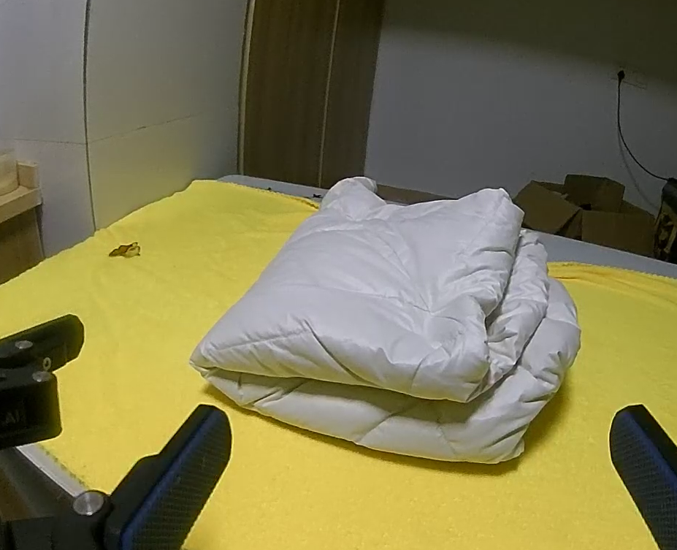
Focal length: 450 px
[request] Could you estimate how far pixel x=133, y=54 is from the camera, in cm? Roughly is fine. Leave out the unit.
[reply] 68
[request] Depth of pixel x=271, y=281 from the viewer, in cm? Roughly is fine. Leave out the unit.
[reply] 40
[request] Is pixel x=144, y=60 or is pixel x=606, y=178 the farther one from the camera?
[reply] pixel x=606, y=178
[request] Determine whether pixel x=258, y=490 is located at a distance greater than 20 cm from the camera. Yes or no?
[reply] Yes
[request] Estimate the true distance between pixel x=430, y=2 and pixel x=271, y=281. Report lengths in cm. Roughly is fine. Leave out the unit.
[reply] 184
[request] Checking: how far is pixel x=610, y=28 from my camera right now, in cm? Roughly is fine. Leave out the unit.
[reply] 144
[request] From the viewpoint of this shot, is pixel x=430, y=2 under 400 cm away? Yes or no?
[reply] Yes
